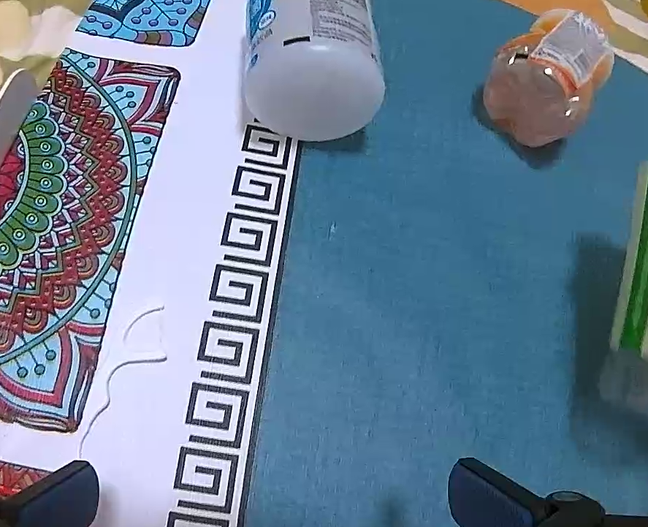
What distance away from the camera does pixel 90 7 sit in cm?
26.4

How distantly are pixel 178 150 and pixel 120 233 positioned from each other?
0.163ft

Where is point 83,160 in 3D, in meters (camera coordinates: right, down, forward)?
(-0.106, -0.049, 0.228)

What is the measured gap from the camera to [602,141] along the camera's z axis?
32.7 centimetres

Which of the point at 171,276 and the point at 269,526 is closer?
the point at 269,526

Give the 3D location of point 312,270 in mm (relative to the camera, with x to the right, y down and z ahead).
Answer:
(-5, 3, 234)

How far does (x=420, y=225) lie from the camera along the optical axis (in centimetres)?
25.8

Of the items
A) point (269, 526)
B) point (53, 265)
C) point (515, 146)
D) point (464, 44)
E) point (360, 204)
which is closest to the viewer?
point (269, 526)

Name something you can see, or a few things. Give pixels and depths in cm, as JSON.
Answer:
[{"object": "white bottle", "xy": [314, 53], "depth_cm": 21.3}, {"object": "blue cloth", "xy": [431, 273], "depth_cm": 24.9}, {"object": "orange-labelled cup", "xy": [551, 79], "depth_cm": 24.9}]

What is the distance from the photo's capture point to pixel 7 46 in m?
0.472

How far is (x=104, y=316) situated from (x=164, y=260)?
3.4cm

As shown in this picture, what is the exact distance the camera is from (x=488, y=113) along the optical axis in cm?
30.5

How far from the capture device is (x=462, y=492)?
0.126 metres

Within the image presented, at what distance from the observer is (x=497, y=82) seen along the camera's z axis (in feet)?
0.891

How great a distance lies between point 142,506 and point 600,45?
334mm

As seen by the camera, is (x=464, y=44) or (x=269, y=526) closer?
(x=269, y=526)

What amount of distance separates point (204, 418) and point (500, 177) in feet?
0.649

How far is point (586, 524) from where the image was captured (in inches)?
3.16
